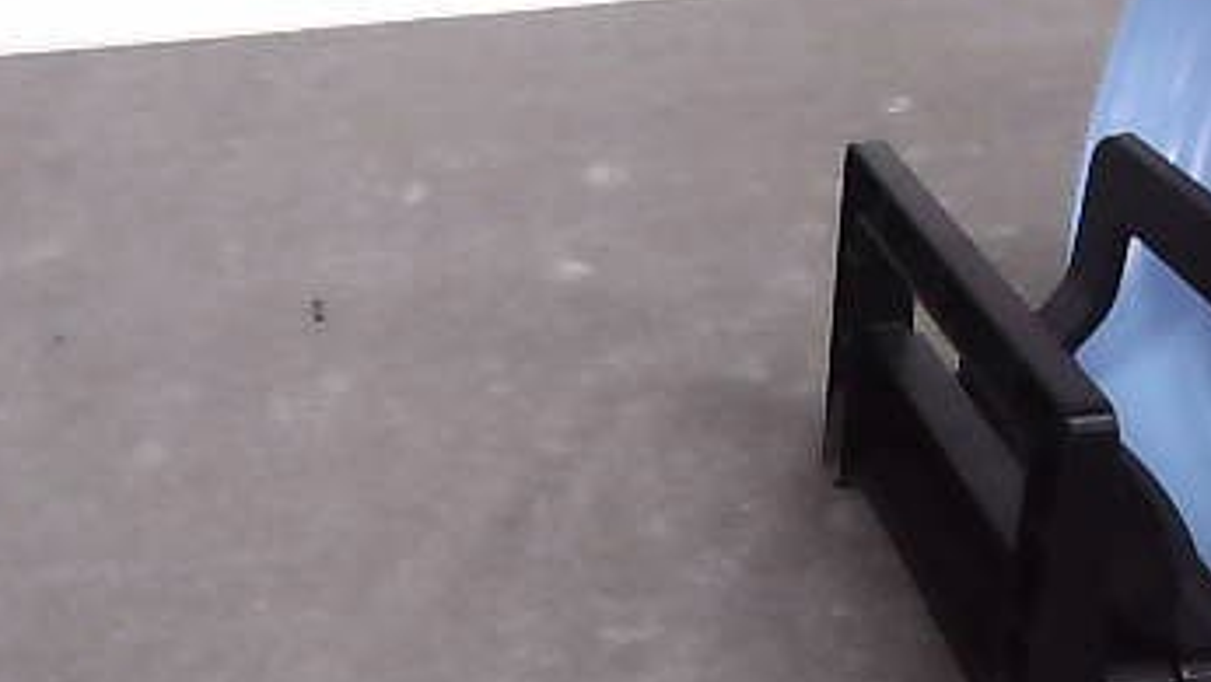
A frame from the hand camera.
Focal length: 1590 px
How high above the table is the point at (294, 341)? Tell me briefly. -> Relative to the table, the height of the point at (294, 341) is 0.0 centimeters.
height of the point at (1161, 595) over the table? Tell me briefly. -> The point at (1161, 595) is 3.3 centimeters above the table.
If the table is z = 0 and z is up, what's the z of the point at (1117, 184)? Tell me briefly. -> Measured up from the table, the point at (1117, 184) is at 6.9 centimeters.
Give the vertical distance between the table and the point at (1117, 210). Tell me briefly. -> Relative to the table, the height of the point at (1117, 210) is 6.3 centimeters.
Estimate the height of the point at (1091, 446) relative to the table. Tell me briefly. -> Measured up from the table, the point at (1091, 446) is at 7.2 centimeters.
